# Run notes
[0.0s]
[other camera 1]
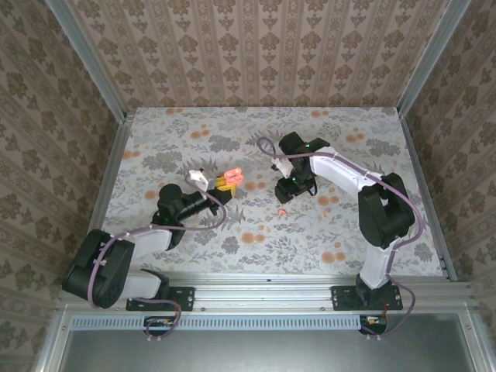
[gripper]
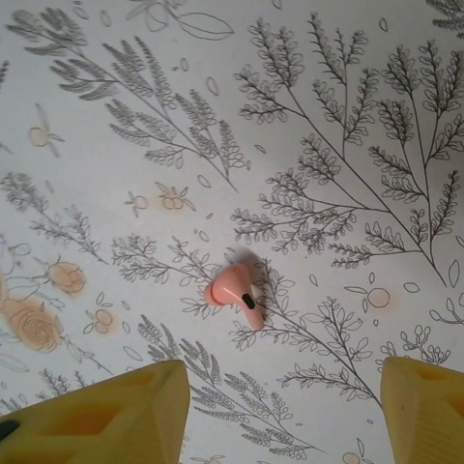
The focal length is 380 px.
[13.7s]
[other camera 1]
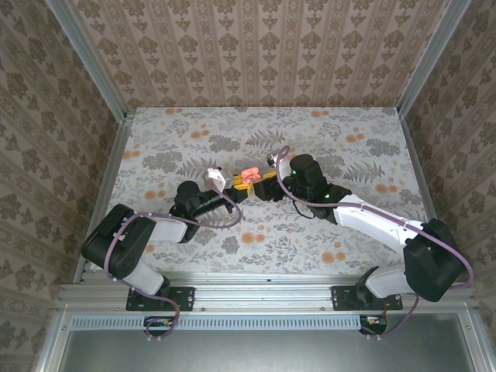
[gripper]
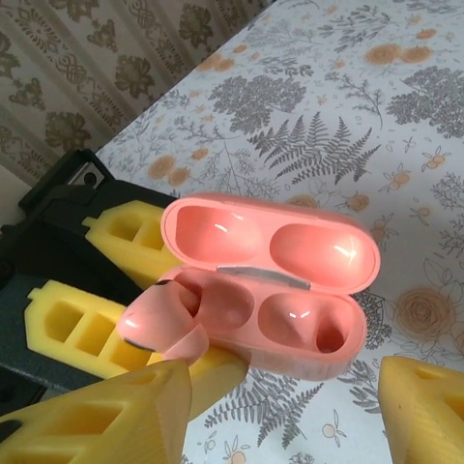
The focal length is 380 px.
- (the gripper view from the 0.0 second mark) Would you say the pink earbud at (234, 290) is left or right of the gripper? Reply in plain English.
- Left, as far as I can tell.
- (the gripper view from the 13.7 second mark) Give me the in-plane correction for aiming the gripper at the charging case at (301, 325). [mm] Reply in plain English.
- The offset is 5 mm to the right and 3 mm up.
